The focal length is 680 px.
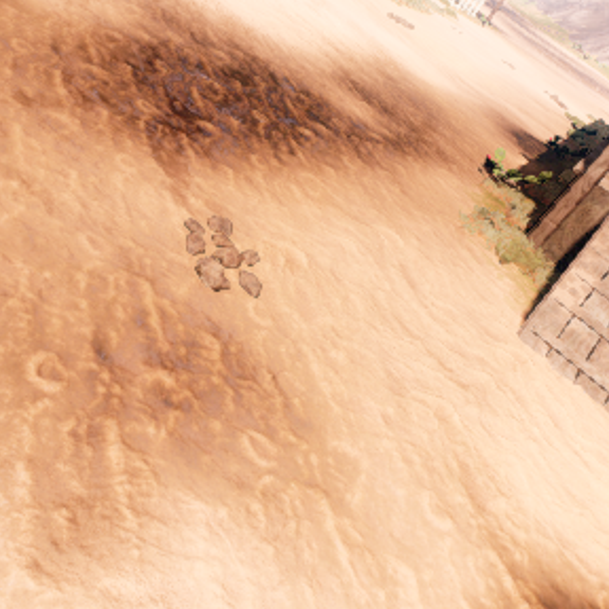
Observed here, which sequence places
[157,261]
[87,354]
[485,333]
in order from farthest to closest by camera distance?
[485,333] → [157,261] → [87,354]

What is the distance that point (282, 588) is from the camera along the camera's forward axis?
2.64 meters

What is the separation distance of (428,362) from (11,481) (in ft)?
9.19

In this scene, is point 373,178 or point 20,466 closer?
point 20,466

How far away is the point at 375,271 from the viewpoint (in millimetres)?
5066

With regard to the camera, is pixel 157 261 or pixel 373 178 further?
pixel 373 178

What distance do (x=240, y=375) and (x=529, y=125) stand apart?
12.0m

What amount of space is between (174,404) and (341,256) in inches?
90.1

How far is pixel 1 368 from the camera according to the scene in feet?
8.78

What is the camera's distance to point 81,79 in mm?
4901

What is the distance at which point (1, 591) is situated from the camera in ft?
6.87

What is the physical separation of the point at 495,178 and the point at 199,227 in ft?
19.5

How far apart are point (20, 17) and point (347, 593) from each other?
4823 mm

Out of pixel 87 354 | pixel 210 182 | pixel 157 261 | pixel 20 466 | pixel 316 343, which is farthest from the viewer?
pixel 210 182

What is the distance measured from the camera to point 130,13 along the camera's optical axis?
6.53m

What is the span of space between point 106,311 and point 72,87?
2.28 metres

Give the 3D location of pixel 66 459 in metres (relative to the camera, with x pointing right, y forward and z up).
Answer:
(-0.90, 2.54, -0.58)

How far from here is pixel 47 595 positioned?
215 cm

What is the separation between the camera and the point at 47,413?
2644 mm

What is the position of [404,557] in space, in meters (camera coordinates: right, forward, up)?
(0.44, 3.11, -1.12)

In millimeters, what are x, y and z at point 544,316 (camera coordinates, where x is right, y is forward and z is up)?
(1990, 5757, -81)

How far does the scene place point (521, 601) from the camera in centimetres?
329

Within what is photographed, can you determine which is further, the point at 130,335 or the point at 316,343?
the point at 316,343
